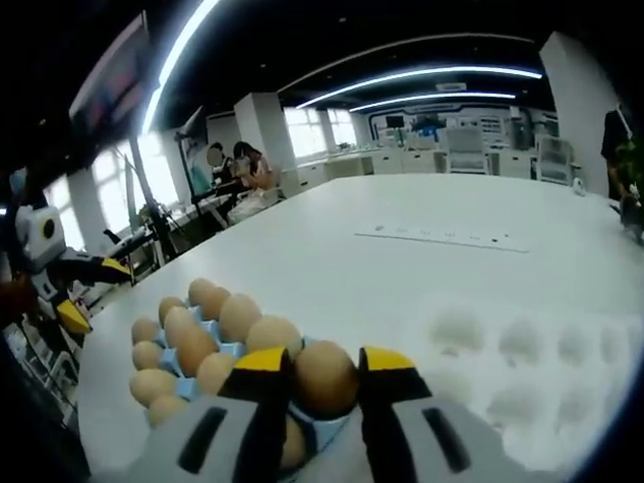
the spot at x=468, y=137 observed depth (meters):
1.62
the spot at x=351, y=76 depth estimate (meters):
3.74
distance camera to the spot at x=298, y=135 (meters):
5.19
